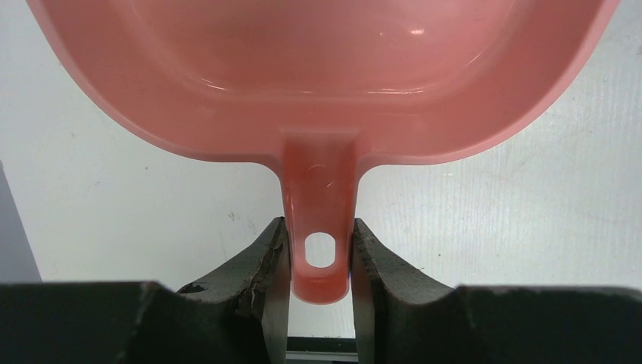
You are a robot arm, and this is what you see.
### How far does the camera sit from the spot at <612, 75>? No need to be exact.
~22 cm

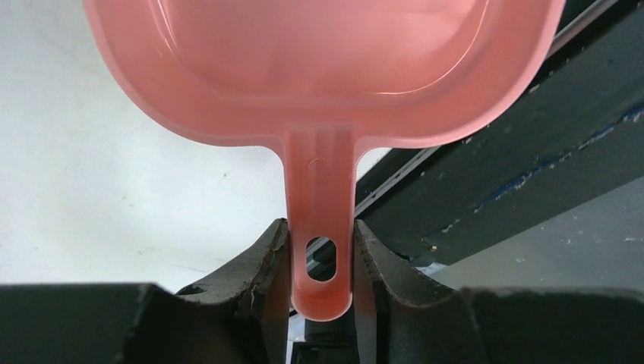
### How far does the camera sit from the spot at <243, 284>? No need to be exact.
~7 cm

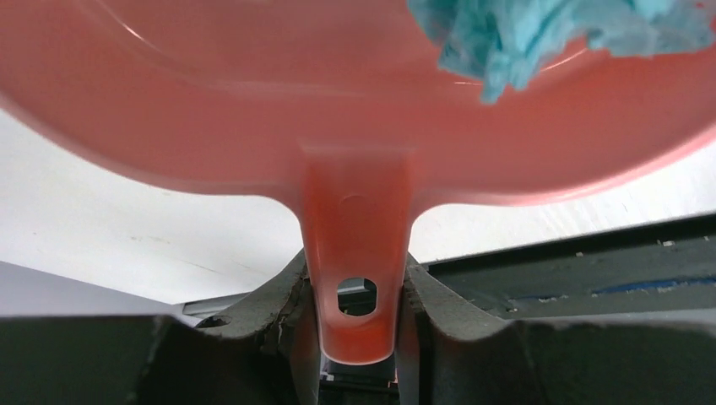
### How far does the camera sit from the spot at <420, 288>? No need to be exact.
~10 cm

